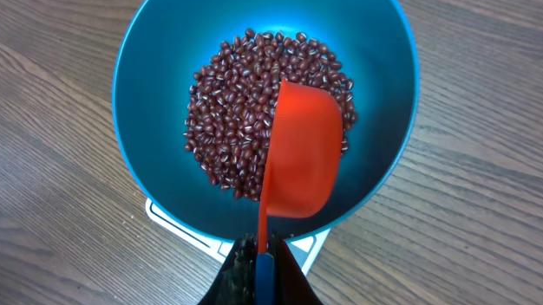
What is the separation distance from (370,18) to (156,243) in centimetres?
25.7

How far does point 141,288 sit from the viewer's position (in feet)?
0.88

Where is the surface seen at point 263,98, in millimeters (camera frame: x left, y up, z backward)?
(5, 36, -188)

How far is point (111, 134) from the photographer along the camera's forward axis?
11.06 inches

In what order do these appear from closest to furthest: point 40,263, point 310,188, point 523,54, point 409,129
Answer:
1. point 310,188
2. point 409,129
3. point 523,54
4. point 40,263

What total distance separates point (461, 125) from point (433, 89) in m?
0.04

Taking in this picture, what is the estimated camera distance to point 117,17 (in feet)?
0.94

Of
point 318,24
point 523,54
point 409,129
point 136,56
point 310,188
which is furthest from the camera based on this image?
point 523,54

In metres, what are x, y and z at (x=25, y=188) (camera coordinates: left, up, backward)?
(0.265, -0.039, -0.298)

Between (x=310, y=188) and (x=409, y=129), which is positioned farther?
(x=409, y=129)

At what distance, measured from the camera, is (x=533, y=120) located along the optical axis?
21.4 cm

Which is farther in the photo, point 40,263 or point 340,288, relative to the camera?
point 40,263

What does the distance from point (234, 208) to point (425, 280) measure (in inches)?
6.51

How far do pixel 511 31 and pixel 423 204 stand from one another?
0.496 ft

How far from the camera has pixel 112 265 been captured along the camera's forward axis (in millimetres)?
275

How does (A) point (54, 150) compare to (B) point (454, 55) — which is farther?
(A) point (54, 150)

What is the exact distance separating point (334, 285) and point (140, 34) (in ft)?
0.77

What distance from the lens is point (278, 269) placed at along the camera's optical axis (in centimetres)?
7.1

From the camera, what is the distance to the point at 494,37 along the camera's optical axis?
0.725 ft

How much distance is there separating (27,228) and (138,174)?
0.784ft

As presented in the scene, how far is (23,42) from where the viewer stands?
12.08 inches

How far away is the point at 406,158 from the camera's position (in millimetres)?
229

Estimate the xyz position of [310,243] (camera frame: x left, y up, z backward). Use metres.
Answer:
(-0.030, -0.071, -0.220)
